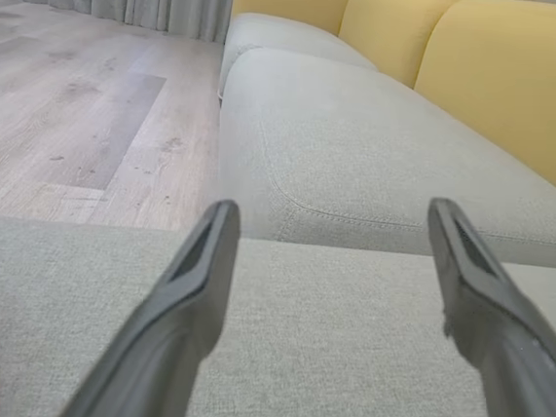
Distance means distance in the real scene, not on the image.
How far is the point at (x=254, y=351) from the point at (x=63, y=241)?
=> 162 millimetres
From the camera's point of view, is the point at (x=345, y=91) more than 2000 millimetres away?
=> No
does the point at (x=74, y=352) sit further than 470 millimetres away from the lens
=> No
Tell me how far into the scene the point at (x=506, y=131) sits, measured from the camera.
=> 1036 millimetres
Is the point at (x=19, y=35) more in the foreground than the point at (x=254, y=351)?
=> No
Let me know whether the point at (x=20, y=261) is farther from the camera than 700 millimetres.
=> No
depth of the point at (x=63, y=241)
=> 337 millimetres
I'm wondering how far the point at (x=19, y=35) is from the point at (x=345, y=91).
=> 1988 millimetres
